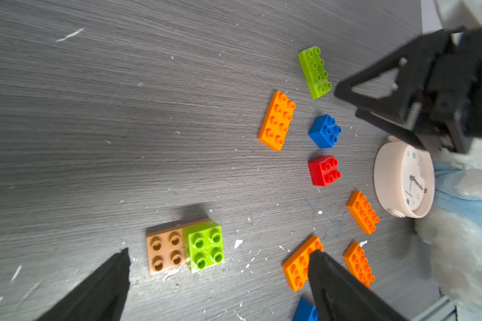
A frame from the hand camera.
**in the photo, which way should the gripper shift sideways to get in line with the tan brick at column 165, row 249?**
left

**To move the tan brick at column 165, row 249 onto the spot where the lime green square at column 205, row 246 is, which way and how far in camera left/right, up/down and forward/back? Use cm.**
right: 3.6 cm; up: 0.4 cm; back: 0.4 cm

